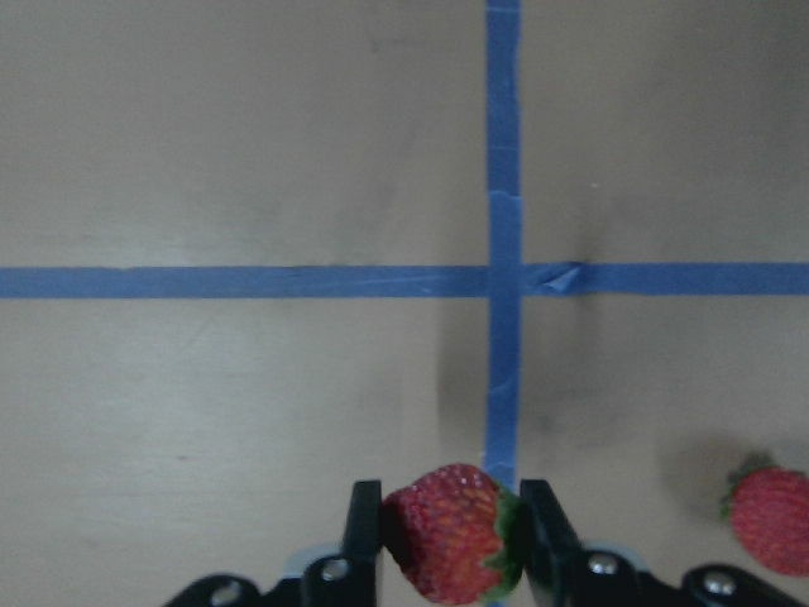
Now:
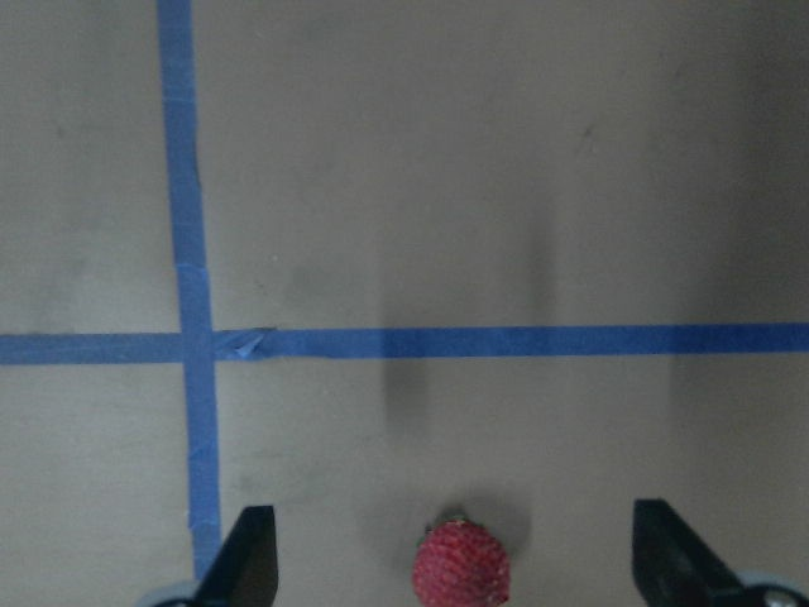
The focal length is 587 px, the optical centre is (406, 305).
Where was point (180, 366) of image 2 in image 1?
[485, 301]
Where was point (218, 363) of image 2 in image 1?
[525, 298]
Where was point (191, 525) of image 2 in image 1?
[483, 468]
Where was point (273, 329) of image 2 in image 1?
[585, 263]
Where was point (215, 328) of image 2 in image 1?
[525, 261]
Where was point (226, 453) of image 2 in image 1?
[526, 393]
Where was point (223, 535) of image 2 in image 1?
[517, 478]
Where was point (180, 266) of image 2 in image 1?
[494, 194]
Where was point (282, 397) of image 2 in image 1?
[589, 334]
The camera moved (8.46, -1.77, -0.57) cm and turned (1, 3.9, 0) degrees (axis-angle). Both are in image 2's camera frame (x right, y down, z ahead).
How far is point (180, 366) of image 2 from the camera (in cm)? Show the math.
Same point in image 1: (485, 301)
Lens distortion: small
Without the rotation = (485, 301) rotated by (-1, -3.9, 0) degrees = (445, 311)
Disparity in x = 445 - 180 = 265 px
Pixels from centre = 445 - 406 = 39 px
Depth = (focal length · move right - pixels from centre · move ahead) / disparity = (587 · 8.46 - 39 · (-0.57)) / 265 = (4966.02 - (-22.23)) / 265 = 4988.25 / 265 = 18.8 cm
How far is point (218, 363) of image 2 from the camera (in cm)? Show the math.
Same point in image 1: (525, 298)
Lens distortion: small
Without the rotation = (525, 298) rotated by (-1, -3.9, 0) degrees = (484, 308)
Disparity in x = 484 - 218 = 266 px
Pixels from centre = 484 - 406 = 78 px
Depth = (focal length · move right - pixels from centre · move ahead) / disparity = (587 · 8.46 - 78 · (-0.57)) / 266 = (4966.02 - (-44.46)) / 266 = 5010.48 / 266 = 18.8 cm
